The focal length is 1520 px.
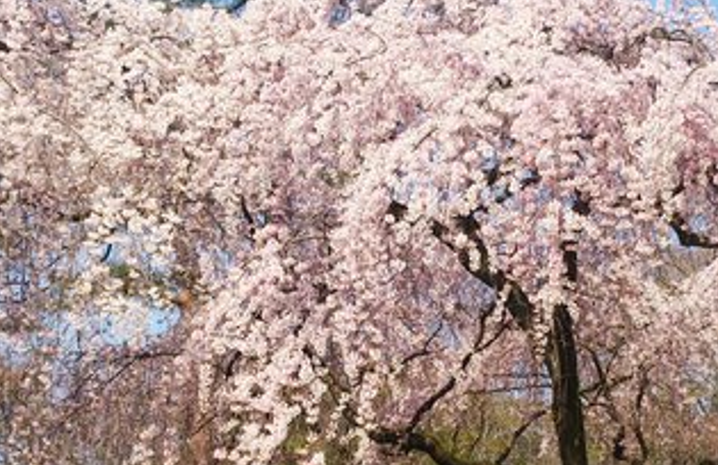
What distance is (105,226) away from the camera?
10785 millimetres

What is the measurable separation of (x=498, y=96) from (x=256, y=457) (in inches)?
119

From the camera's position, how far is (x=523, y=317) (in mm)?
10547

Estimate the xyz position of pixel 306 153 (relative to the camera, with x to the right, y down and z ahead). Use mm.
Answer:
(-388, -584, 11341)

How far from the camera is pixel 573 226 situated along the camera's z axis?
32.8ft

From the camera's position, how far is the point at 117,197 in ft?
37.6

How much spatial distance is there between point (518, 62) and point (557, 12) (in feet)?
3.51

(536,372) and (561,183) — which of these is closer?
(561,183)

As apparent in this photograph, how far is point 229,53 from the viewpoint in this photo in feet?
40.4

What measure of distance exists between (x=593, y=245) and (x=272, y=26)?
145 inches

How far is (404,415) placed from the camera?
12.4 meters

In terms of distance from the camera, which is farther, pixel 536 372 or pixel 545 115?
pixel 536 372

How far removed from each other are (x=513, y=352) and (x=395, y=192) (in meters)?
3.77

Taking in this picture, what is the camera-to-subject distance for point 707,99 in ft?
34.4

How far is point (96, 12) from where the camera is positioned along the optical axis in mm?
12541

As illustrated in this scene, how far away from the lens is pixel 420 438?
36.7 feet

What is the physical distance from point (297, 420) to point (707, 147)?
398cm

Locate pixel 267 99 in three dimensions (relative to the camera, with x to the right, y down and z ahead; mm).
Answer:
(-690, -1011, 11602)

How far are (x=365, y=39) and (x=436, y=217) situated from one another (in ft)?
6.24

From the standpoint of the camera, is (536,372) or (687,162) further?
(536,372)

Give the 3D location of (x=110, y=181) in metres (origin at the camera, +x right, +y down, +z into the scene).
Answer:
(-1.86, -0.38, 11.44)
